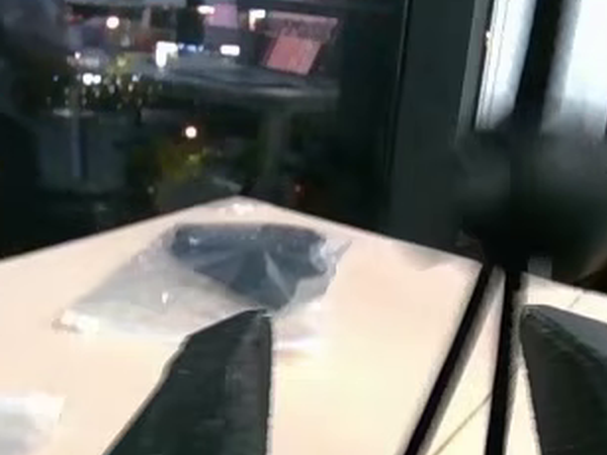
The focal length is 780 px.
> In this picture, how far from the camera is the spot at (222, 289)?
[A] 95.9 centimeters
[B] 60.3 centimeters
[B]
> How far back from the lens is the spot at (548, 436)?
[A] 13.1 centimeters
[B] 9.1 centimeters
[B]
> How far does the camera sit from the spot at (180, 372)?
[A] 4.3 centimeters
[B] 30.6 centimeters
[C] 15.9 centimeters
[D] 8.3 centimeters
[D]
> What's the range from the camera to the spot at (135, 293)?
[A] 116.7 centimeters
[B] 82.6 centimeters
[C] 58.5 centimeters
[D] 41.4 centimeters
[C]
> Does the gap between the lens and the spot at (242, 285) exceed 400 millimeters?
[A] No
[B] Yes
[B]
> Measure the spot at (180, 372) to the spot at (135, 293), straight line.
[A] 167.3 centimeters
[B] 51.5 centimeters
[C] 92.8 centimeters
[B]
